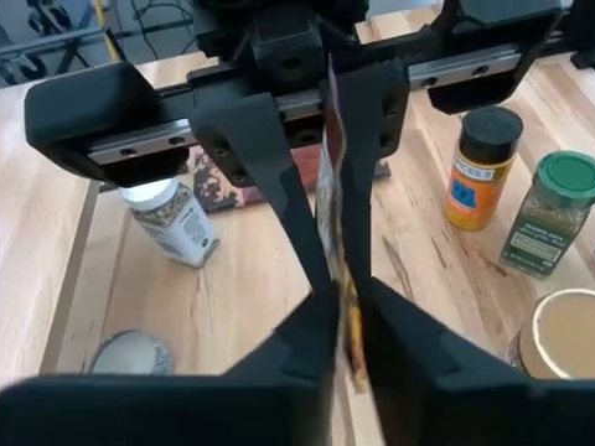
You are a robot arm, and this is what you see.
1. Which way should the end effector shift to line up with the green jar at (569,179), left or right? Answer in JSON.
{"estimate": "right"}
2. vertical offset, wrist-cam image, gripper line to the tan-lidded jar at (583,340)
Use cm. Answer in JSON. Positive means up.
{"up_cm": -7.2}
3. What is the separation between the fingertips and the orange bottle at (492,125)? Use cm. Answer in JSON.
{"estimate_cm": 24.8}
